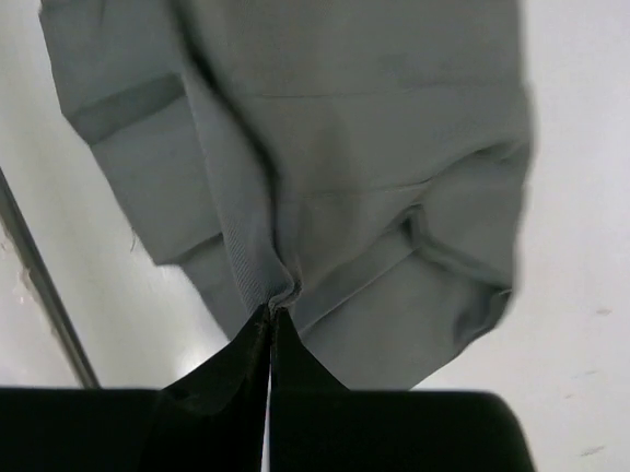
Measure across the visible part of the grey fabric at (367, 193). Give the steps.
Real span ≈ 23.8 cm
Edges: (115, 193), (522, 193)
Span in pixels = 522 − 115 = 407 px
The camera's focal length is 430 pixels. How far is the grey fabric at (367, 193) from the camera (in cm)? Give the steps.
Distance from the camera = focal length × real span / span in pixels = 430 × 23.8 / 407 = 25.1 cm
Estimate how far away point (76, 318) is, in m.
0.280
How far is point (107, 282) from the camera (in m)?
0.271
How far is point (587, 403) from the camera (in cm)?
30.5
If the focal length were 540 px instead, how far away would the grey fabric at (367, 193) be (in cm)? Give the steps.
Distance from the camera = focal length × real span / span in pixels = 540 × 23.8 / 407 = 31.6 cm
